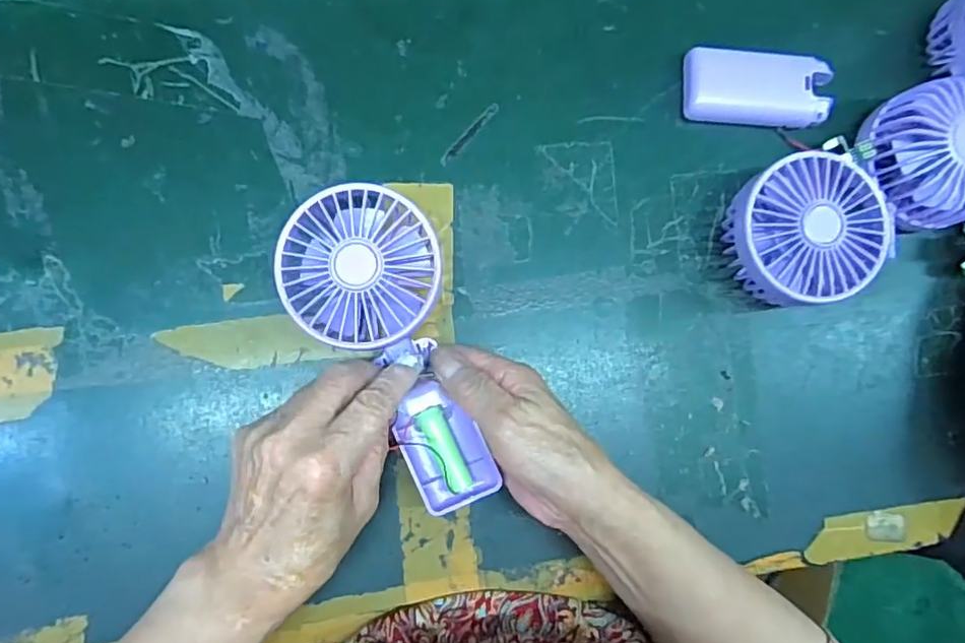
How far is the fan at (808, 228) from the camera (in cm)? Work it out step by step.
Edge pixels: (722, 225), (894, 225)
Physical size ~ 10.3 cm
Size in the image = 894 - 722 = 172 px
Focal length ~ 590 px
Distance = focal length * physical size / size in the image = 590 * 10.3 / 172 = 35.3 cm
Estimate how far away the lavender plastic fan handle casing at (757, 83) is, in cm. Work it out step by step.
Edge pixels: (682, 88), (833, 100)
Physical size ~ 9.5 cm
Size in the image = sqrt((833 - 682)**2 + (100 - 88)**2) = 151 px
Distance = focal length * physical size / size in the image = 590 * 9.5 / 151 = 37.1 cm
